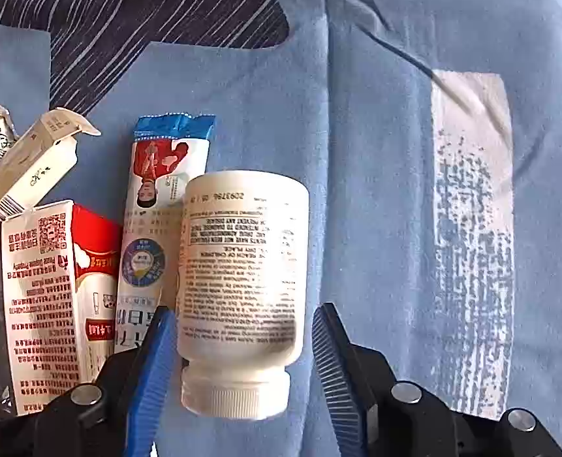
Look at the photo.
Between the spot at (54, 254) and the spot at (345, 57), the nearer to the camera turns out to be the spot at (54, 254).
In the real scene, the spot at (122, 435) and the spot at (25, 113) are separated by 22.0 centimeters, point to point.
The camera sees the spot at (470, 138) at a depth of 16.6 centimeters.
